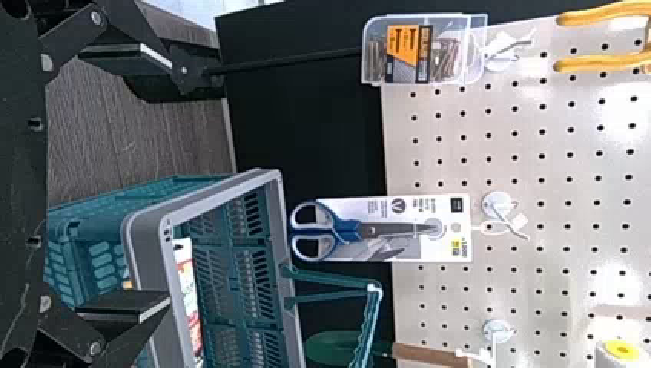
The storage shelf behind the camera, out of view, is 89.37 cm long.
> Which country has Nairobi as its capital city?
Nairobi is the capital city of Kenya.
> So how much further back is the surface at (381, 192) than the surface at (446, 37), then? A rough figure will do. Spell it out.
sixteen centimetres
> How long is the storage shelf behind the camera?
The storage shelf behind the camera is 89.37 cm long.
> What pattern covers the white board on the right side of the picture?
Rows of small round holes
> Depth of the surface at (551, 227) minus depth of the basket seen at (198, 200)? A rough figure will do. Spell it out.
fifteen centimetres
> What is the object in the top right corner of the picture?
A tool with yellow handles
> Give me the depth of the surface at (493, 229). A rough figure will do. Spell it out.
forty-two centimetres
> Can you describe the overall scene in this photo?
A gripper's dark jaws are visible at the left edge of a sideways view of a store-like display. A white pegboard with hooks holds several items, including a carded pair of scissors and a clear plastic box of hardware. A teal and grey shopping basket sits near the gripper, above a dark wood-look surface.
